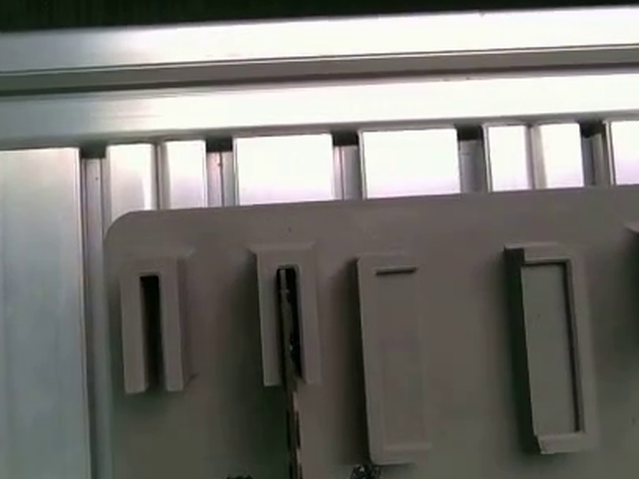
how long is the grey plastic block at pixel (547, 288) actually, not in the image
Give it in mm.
59 mm
